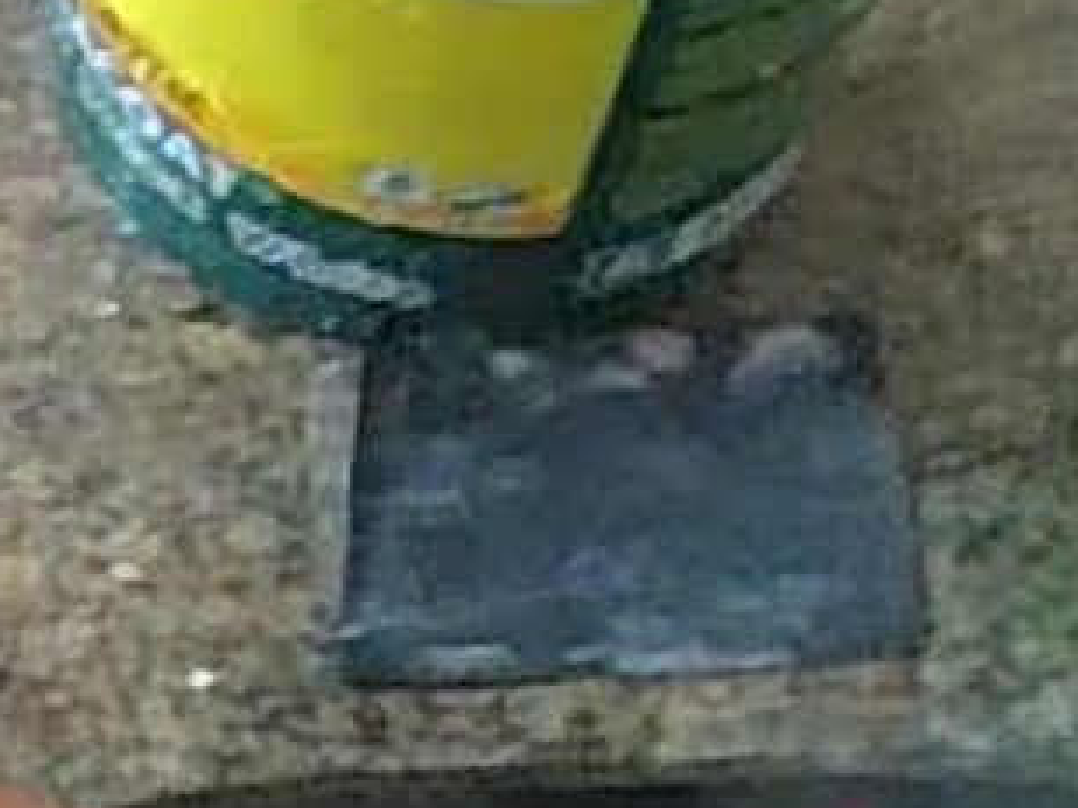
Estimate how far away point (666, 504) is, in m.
0.493
